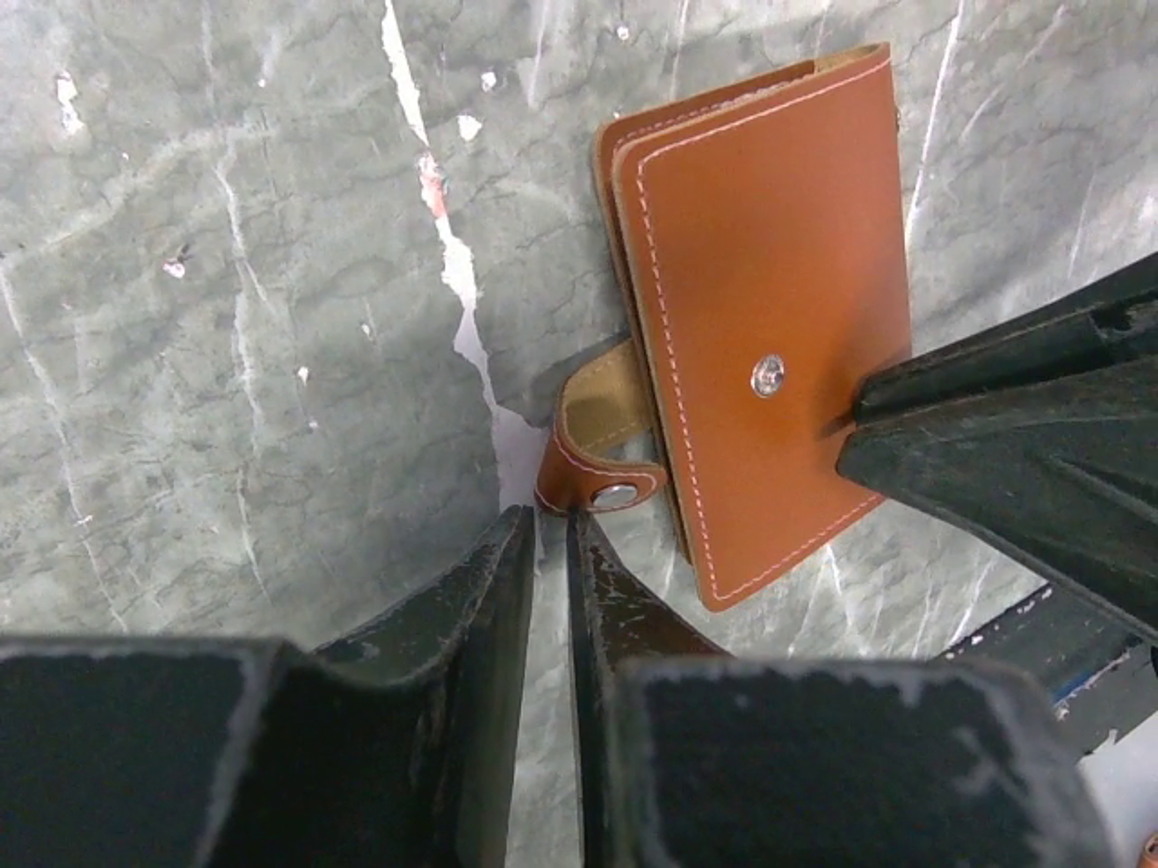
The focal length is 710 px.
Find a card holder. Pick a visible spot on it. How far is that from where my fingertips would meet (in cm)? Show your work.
Where the fingertips would meet: pixel (583, 528), depth ≈ 14.9 cm
Card holder: pixel (749, 194), depth ≈ 13.0 cm
Forward = object depth - fingertip depth = 13.0 - 14.9 = -1.9 cm
Right of the fingertips ≈ 3.1 cm
Down from the fingertips ≈ -6.4 cm
Straight-line distance = √(forward² + right² + down²) = √((-1.9)² + 3.1² + (-6.4)²) = 7.4 cm
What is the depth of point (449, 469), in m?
0.14
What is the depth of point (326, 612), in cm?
13.9
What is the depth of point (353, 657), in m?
0.07
